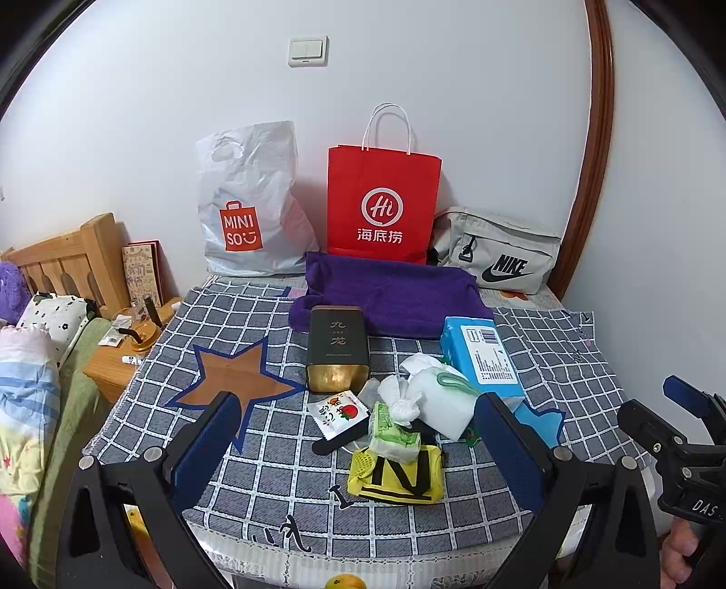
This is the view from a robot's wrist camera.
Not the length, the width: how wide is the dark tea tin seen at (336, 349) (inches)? Maybe 3.1 inches.
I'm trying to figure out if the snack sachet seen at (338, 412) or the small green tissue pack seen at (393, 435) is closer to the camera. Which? The small green tissue pack is closer.
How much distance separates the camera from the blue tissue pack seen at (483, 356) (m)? The blue tissue pack seen at (483, 356) sits about 0.362 metres away.
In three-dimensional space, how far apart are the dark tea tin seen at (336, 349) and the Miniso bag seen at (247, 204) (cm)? Close to 31.5 centimetres.
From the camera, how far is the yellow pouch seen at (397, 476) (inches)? Depth: 10.5 inches.
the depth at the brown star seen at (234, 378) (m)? About 0.364 metres.
